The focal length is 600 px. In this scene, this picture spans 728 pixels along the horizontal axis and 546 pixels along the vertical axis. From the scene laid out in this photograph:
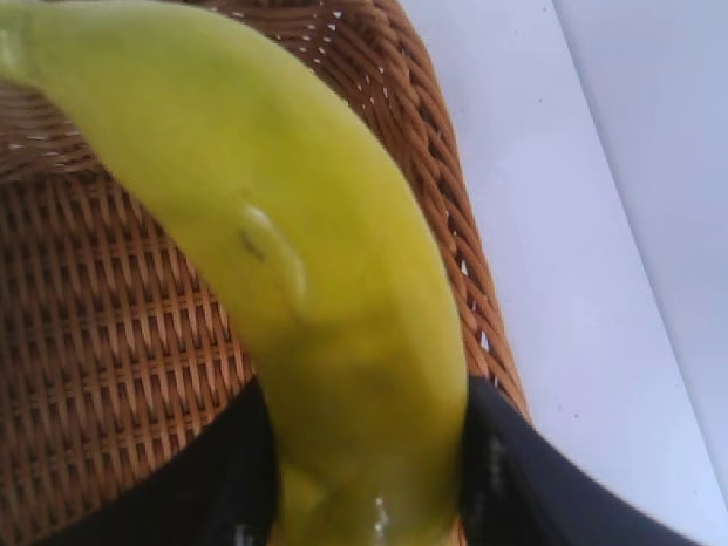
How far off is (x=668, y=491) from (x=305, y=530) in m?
0.254

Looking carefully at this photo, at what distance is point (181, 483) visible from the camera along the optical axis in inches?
3.13

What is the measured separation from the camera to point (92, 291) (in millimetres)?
201

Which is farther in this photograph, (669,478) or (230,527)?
(669,478)

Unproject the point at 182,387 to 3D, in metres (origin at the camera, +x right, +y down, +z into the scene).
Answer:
(-0.062, 0.039, 0.206)

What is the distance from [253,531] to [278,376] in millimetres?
26

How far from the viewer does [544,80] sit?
29.6 centimetres

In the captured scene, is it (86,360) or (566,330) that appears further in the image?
(566,330)

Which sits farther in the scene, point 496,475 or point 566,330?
point 566,330

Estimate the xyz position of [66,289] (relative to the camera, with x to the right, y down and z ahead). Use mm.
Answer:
(-97, 5, 199)

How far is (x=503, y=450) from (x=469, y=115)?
0.694ft

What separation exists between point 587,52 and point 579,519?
29.2 cm

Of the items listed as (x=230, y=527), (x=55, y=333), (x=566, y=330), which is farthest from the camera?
(x=566, y=330)

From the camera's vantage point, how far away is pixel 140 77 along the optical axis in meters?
0.083

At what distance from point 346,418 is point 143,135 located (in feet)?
0.164

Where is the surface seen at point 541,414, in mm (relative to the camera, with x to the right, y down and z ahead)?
(78, 62, 268)

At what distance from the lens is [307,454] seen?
0.093 meters

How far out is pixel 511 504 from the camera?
0.083m

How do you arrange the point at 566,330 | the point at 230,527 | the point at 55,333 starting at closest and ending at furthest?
1. the point at 230,527
2. the point at 55,333
3. the point at 566,330

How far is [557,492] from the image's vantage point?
7.9cm

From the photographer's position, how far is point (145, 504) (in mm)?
74

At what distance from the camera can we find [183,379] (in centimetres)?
20.7

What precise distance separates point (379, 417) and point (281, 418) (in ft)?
0.049
